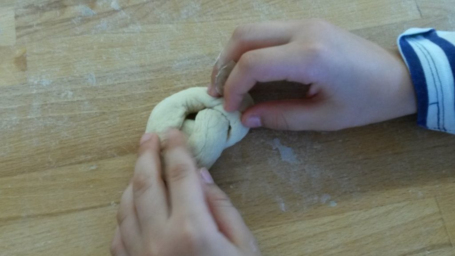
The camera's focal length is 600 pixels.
Please report the distance between the lens and the twisted dough knot. Reply in plain English.
Answer: The scene depth at the twisted dough knot is 384 millimetres.
Let me know the depth of point [362, 135]. Reply in plain English.
Answer: The image puts point [362, 135] at a depth of 412 millimetres.
Can you tell how far point [21, 139] is from the camera? Reply in plain English.
Answer: In camera coordinates, point [21, 139] has a depth of 409 millimetres.
Estimate how far from the lens point [429, 164] is. Reply in plain English.
Answer: Looking through the camera, point [429, 164] is about 406 millimetres away.
Any idea how far the twisted dough knot at [204, 125] is from point [21, 139]? Reply in plain English.
Answer: In the real scene, the twisted dough knot at [204, 125] and point [21, 139] are separated by 127 millimetres, point to point.
Compute the depth of point [336, 3] in camera coordinates. Reply in plain English.
Answer: The range from the camera to point [336, 3] is 444 millimetres.
